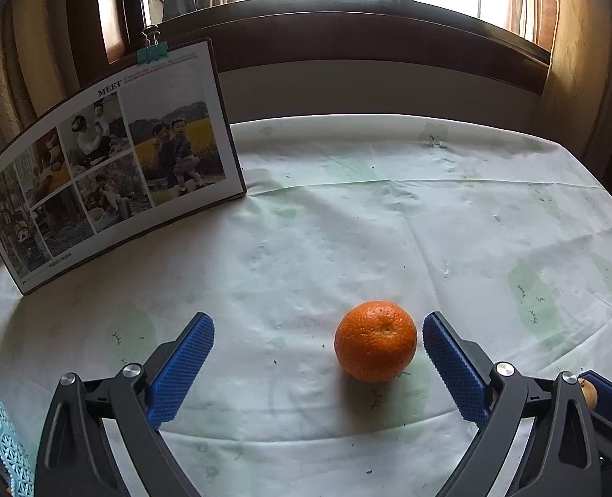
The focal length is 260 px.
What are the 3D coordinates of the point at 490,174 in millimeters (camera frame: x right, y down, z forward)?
(204, -82, 230)

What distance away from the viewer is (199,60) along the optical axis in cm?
15.6

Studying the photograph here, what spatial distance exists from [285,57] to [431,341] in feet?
1.85

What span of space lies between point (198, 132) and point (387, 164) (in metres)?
0.18

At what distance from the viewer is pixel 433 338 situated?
0.324 feet

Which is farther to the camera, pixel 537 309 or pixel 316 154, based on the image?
pixel 316 154

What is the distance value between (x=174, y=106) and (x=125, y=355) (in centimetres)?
18.4

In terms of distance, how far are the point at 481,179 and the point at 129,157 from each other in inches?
13.06

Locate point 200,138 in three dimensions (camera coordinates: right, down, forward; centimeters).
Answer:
(-8.6, -8.9, 18.8)

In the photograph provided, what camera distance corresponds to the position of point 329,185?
22.2cm

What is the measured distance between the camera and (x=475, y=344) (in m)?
0.08

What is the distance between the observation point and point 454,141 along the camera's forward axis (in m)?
0.27

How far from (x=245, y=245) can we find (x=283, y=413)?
0.380ft

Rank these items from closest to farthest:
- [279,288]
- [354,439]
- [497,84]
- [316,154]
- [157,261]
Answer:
[354,439], [279,288], [157,261], [316,154], [497,84]

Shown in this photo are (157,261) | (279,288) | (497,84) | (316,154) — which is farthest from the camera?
(497,84)

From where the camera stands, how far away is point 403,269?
0.530ft

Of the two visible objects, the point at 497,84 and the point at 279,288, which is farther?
the point at 497,84

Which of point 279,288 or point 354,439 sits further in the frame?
point 279,288

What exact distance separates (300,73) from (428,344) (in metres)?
0.55

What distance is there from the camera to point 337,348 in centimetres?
11.6

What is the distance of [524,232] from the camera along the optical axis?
0.570 feet

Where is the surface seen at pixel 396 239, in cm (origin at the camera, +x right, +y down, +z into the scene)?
(6.4, -0.6, 17.8)

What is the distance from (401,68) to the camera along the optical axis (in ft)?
1.48
